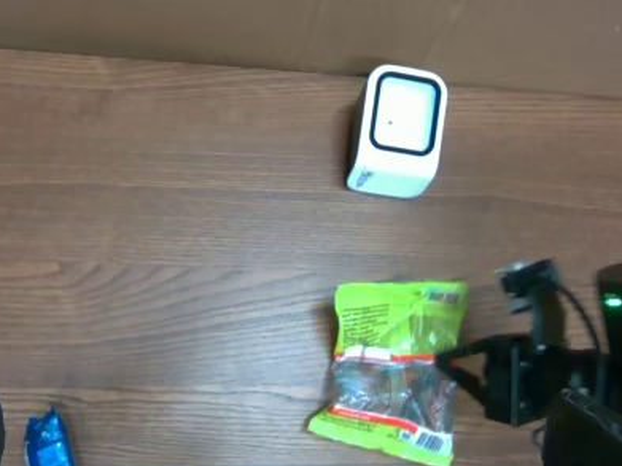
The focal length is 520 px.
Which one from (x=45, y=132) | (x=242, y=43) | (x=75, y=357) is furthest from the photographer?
(x=242, y=43)

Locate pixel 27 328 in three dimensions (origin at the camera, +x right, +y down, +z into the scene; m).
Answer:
(-0.276, 0.093, 0.480)

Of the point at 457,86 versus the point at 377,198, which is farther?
the point at 457,86

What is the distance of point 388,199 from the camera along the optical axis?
0.611 metres

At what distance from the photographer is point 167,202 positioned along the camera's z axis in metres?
0.552

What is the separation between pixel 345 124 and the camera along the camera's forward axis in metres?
0.631

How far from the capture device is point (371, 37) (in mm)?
602

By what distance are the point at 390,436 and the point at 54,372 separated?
334 mm

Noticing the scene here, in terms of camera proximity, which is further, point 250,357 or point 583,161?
point 583,161

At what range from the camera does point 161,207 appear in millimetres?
548

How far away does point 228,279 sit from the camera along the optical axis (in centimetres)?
54.0

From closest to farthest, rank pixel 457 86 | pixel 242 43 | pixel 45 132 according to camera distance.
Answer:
pixel 45 132
pixel 242 43
pixel 457 86

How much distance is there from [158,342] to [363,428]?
221mm

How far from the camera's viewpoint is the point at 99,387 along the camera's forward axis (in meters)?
0.478

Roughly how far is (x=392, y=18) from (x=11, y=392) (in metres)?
0.545

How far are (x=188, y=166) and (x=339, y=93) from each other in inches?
8.30

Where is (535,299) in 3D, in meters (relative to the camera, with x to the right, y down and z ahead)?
(0.189, 0.057, 0.452)

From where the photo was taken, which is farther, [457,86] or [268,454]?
[457,86]

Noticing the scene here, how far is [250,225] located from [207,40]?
223mm

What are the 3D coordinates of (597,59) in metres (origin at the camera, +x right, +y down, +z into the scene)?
(0.349, -0.212, 0.657)

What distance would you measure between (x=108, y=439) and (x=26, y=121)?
35.0cm

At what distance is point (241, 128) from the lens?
0.599m

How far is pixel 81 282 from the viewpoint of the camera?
505 mm
